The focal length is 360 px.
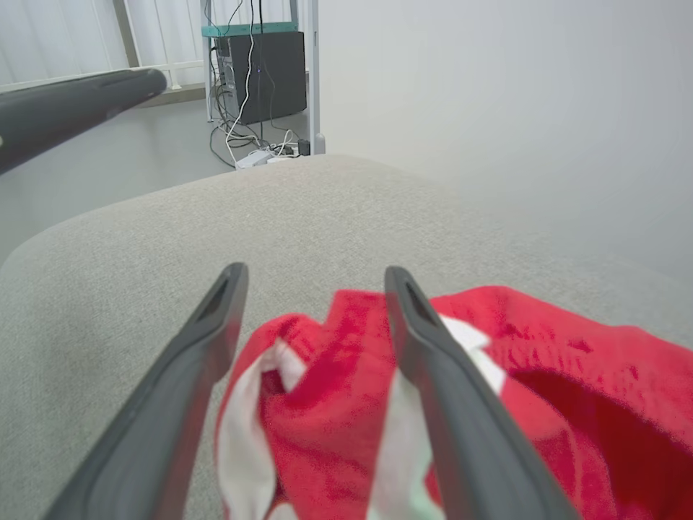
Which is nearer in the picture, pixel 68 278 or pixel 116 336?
pixel 116 336

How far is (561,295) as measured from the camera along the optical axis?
26.2 cm

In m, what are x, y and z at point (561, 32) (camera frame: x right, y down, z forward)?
(0.349, -0.368, 0.606)

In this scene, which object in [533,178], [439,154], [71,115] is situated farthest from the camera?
[439,154]

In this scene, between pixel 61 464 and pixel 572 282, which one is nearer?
pixel 61 464

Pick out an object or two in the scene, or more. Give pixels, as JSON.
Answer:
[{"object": "garment", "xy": [582, 375]}]

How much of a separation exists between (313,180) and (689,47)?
1.755 ft

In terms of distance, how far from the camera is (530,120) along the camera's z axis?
68.8 cm

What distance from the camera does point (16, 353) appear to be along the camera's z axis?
0.725 ft

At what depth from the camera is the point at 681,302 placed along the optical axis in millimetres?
257

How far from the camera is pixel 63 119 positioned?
0.424 feet

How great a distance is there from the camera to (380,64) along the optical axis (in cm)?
92.5

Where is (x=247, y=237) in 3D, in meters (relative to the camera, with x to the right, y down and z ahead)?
(-0.097, -0.022, 0.342)

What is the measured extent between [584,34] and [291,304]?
65.1cm

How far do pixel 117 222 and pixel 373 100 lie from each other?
777 mm

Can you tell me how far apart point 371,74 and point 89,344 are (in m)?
0.942

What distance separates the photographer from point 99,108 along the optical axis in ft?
0.459

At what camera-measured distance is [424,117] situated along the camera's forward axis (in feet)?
2.853
